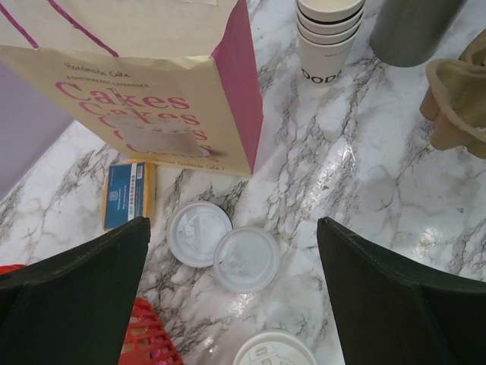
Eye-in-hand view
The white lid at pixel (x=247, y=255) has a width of 9.1 centimeters.
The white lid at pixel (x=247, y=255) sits 41.0 centimeters from the camera.
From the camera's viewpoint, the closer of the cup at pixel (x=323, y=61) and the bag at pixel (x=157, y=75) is the bag.
